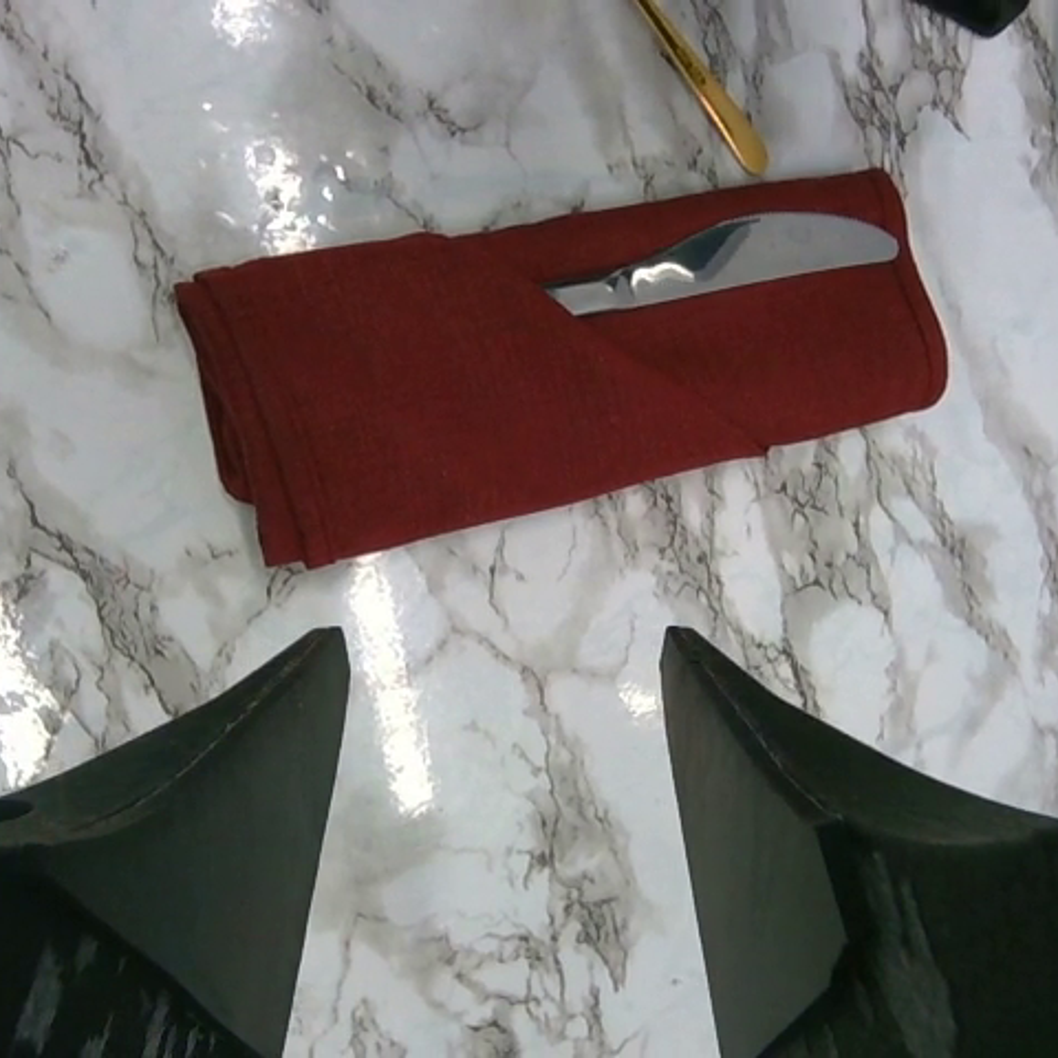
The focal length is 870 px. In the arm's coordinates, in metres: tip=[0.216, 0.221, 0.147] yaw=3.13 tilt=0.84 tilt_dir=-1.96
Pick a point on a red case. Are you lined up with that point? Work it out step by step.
Red case: at (422, 397)
Going straight down, the gripper lands at: (363, 563)
Error right in the picture ≈ 0.016 m
Error up in the picture ≈ 0.048 m
Picture right, in the arm's axes = (cos(yaw), sin(yaw)) = (cos(3.13), sin(3.13)) = (-1.000, 0.012)
Picture up, in the arm's axes = (-sin(yaw), cos(yaw)) = (-0.012, -1.000)
Move = error right × picture right + error up × picture up = 0.016 × (-1.000, 0.012) + 0.048 × (-0.012, -1.000) = (-0.017, -0.048) m
Target = tip + move = (0.216, 0.221) + (-0.017, -0.048) = (0.199, 0.173) m
Distance to move = √((-0.017)² + (-0.048)²) = 0.051 m
Lined up (within 0.02 m)? 0.051 ≥ 0.02, so no
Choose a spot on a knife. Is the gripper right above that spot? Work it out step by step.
Knife: at (730, 252)
Going straight down, the gripper lands at: (363, 563)
Error right in the picture ≈ 0.125 m
Error up in the picture ≈ 0.097 m
Picture right, in the arm's axes = (cos(yaw), sin(yaw)) = (cos(3.13), sin(3.13)) = (-1.000, 0.012)
Picture up, in the arm's axes = (-sin(yaw), cos(yaw)) = (-0.012, -1.000)
Move = error right × picture right + error up × picture up = 0.125 × (-1.000, 0.012) + 0.097 × (-0.012, -1.000) = (-0.126, -0.096) m
Target = tip + move = (0.216, 0.221) + (-0.126, -0.096) = (0.090, 0.125) m
Distance to move = √((-0.126)² + (-0.096)²) = 0.158 m
Lined up (within 0.02 m)? 0.158 ≥ 0.02, so no
